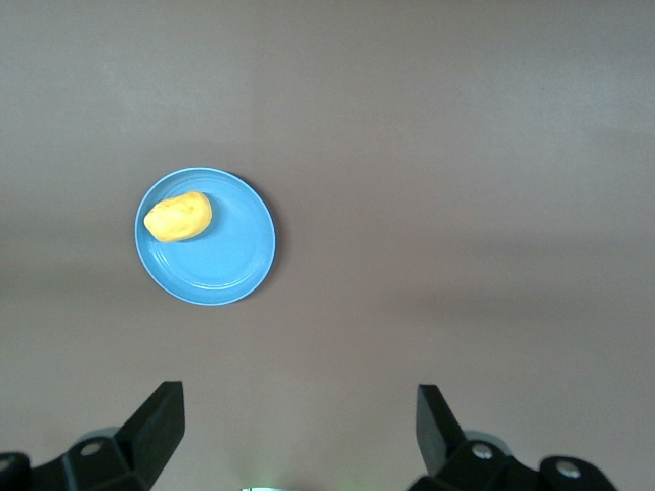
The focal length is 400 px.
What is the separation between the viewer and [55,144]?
0.55 metres

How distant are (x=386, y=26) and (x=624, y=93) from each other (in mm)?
327

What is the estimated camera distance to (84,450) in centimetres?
10.2

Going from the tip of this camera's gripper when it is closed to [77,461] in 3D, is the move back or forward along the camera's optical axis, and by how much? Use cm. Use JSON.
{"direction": "back", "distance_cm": 6.4}

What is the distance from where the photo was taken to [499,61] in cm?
51.2

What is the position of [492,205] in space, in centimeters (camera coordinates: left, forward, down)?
(-23.0, 55.7, -5.9)

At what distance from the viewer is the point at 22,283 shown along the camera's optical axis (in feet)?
1.98

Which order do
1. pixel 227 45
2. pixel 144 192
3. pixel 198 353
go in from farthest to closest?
pixel 198 353 > pixel 144 192 > pixel 227 45

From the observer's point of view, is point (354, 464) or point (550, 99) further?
point (354, 464)

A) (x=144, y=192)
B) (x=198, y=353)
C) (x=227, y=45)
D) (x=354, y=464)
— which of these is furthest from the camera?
(x=354, y=464)

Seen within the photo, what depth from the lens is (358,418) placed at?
0.65 meters

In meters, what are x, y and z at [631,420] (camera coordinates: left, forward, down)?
(-0.484, 0.629, 0.279)

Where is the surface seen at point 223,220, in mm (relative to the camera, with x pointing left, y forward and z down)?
(153, 569, -38)

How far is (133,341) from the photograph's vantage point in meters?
0.62

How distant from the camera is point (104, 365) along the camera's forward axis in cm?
63.5

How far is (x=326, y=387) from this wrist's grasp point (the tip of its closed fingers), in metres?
0.50

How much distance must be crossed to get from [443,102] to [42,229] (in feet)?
1.98

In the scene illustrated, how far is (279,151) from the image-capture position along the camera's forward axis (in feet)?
1.79

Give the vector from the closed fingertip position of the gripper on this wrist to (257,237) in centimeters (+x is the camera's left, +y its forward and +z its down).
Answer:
(9.4, 40.7, -7.3)

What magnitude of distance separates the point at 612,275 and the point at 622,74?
0.28 metres

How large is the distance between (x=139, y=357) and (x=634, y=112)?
802mm

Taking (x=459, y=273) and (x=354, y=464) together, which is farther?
(x=354, y=464)

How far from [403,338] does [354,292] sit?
10.7 centimetres

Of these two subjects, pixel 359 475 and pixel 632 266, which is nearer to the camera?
pixel 632 266

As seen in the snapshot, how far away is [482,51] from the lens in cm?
50.9

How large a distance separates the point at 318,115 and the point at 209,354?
0.40 metres

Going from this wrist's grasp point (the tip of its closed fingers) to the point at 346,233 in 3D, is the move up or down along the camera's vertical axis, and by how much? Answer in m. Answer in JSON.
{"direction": "up", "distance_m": 0.079}
